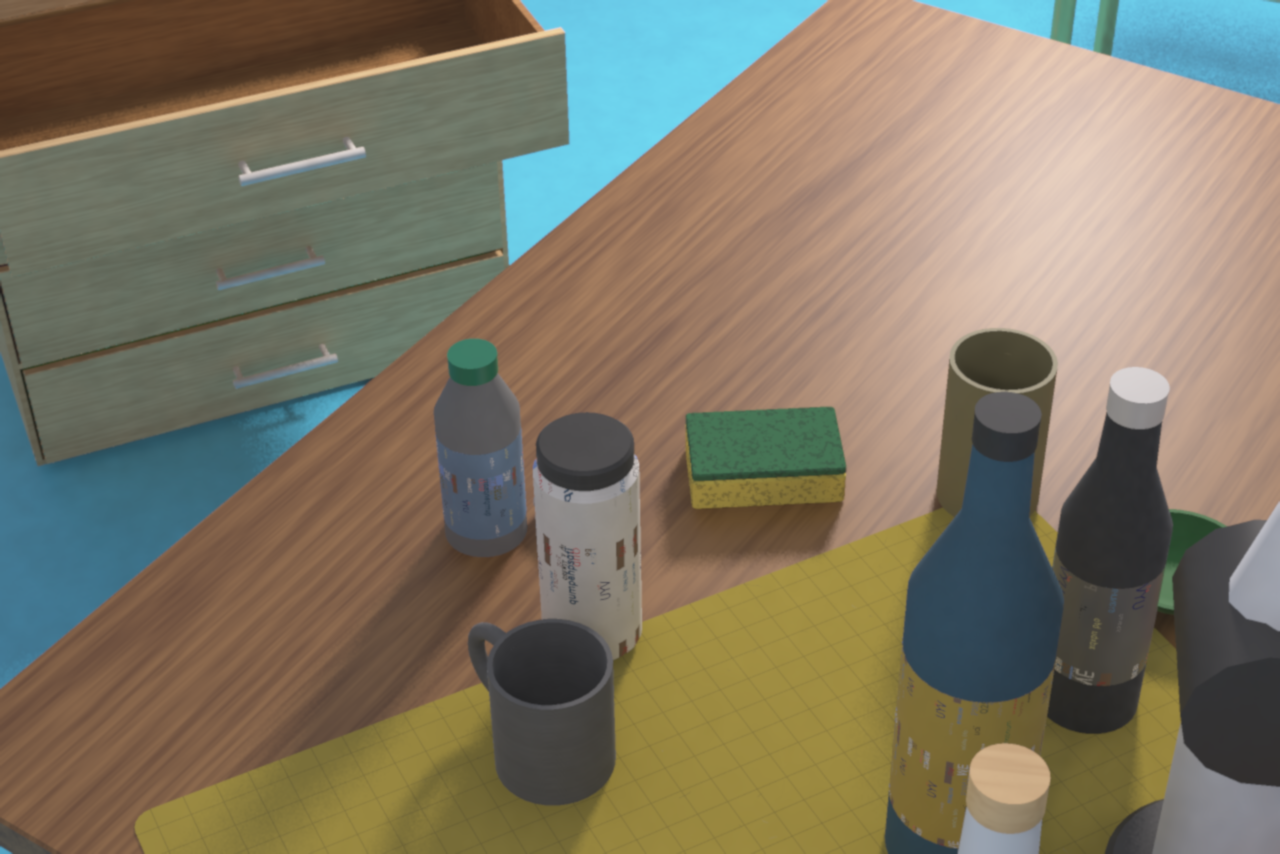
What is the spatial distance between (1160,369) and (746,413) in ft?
0.997

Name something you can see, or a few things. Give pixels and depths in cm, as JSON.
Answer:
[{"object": "jar", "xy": [589, 526], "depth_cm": 118.5}, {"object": "mug", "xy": [548, 736], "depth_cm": 114.3}]

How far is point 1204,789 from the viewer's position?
1.017 metres

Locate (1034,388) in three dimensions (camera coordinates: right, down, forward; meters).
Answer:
(0.239, -0.023, 1.284)

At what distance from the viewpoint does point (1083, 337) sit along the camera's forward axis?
1505 millimetres

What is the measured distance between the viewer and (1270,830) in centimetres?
102.5

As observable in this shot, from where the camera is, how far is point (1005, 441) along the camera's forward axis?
95.6cm

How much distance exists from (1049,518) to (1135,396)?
0.934ft

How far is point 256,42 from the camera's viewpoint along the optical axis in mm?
2442

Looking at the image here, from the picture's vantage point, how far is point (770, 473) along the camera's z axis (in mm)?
1351

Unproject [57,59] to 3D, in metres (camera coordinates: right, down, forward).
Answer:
(-0.647, -0.408, 2.356)

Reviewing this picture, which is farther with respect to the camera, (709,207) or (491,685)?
(709,207)

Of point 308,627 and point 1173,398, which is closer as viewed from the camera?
point 308,627

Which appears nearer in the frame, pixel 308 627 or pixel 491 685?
pixel 491 685

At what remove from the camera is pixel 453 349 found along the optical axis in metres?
1.270

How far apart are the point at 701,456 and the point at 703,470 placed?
0.045ft

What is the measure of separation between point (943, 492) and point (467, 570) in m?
0.308

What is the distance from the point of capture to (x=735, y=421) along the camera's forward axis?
1.390 m
